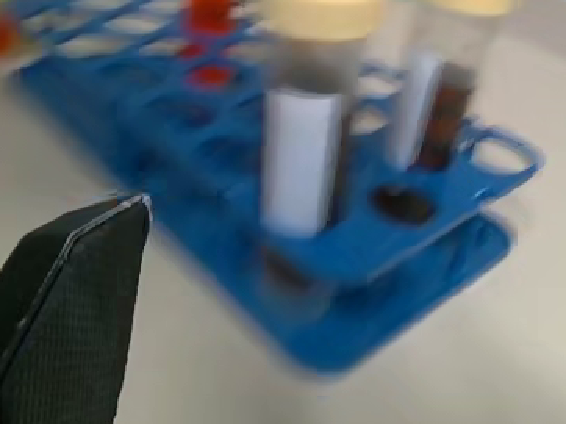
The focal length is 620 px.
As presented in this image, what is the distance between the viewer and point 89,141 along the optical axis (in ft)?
0.880

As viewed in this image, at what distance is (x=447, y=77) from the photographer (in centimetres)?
20.5

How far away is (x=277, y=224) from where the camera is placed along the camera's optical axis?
190mm

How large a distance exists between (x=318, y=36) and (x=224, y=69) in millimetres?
133

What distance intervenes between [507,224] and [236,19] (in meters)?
0.167

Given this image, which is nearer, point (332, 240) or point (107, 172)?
point (332, 240)

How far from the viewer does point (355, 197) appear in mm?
209

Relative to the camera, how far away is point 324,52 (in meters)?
0.153

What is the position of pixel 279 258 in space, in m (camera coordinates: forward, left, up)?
(0.195, 0.001, -0.015)

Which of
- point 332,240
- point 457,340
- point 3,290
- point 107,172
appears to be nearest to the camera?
point 3,290

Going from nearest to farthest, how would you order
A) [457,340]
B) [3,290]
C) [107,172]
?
[3,290], [457,340], [107,172]

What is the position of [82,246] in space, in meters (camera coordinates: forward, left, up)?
(0.077, 0.024, -0.004)

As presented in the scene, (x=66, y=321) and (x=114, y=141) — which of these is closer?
(x=66, y=321)

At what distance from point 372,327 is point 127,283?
0.140 m

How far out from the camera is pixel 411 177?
0.730 feet

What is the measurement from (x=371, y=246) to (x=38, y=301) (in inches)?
5.29

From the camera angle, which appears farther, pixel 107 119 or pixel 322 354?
pixel 107 119

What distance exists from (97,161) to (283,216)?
4.60 inches

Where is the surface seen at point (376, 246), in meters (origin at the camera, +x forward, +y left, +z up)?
(0.190, -0.029, -0.011)

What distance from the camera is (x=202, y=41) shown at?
29.5 cm

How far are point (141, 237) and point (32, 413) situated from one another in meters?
0.038

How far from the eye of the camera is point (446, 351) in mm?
217

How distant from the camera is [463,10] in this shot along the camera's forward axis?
0.187m
